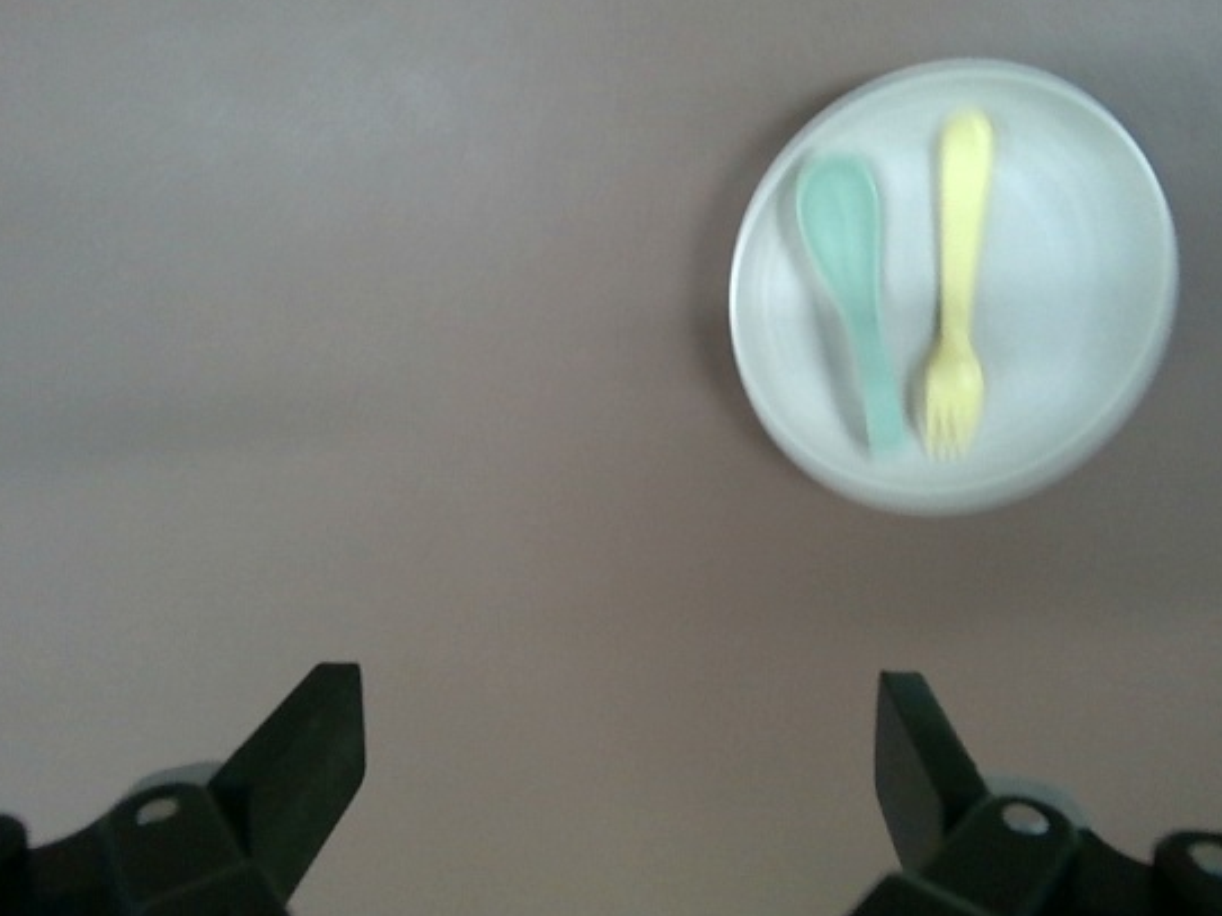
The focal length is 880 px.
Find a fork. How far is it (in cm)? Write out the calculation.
Pixel: (950, 415)
Edge pixels: (948, 458), (972, 110)
Apparent size = √((972 − 948)² + (458 − 110)²) = 349 px
Real size ≈ 16.4 cm
Depth = focal length × real size ÷ apparent size = 880 × 16.4 ÷ 349 = 41.4 cm
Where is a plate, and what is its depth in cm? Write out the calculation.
Pixel: (1081, 255)
Edge pixels: (748, 389), (1158, 184)
Apparent size = √((1158 − 748)² + (389 − 184)²) = 458 px
Real size ≈ 20.8 cm
Depth = focal length × real size ÷ apparent size = 880 × 20.8 ÷ 458 = 40.0 cm
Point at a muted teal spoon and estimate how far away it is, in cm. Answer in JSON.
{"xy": [840, 212], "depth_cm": 39.1}
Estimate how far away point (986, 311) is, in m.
0.41
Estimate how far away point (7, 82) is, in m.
0.38
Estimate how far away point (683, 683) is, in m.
0.48
